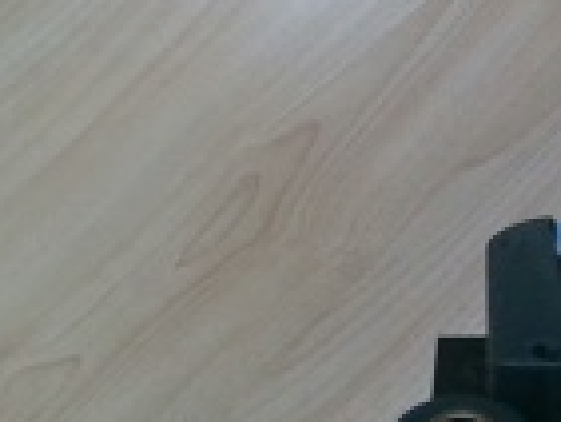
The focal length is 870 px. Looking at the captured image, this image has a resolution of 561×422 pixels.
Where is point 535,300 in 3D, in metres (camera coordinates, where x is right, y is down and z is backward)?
(0.026, 0.009, -0.084)

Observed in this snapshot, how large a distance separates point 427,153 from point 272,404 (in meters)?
0.088

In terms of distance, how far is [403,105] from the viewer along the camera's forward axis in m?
0.276

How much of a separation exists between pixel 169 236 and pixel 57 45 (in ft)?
0.313

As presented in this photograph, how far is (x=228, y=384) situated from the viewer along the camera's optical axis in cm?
24.7

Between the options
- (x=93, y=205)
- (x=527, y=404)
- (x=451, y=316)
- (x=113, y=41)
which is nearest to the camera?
(x=527, y=404)

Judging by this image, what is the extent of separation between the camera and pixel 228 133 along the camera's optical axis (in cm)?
29.1

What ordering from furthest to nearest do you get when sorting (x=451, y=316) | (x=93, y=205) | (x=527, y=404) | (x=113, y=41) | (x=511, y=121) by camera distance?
(x=113, y=41) → (x=93, y=205) → (x=511, y=121) → (x=451, y=316) → (x=527, y=404)

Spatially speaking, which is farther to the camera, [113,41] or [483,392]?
[113,41]

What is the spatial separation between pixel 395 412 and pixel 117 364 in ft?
0.270

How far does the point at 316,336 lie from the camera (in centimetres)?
24.6

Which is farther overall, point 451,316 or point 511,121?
point 511,121

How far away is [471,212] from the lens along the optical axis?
0.820 ft

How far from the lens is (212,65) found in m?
0.307

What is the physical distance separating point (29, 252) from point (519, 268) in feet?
0.728

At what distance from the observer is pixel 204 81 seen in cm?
30.5

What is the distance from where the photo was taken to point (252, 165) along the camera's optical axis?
281mm

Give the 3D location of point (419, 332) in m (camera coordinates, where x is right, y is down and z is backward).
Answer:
(0.038, 0.033, -0.236)

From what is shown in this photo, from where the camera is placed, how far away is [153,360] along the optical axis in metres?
0.258

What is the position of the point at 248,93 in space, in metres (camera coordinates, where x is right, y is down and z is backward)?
(-0.009, -0.038, -0.297)

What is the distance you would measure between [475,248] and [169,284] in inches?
3.58
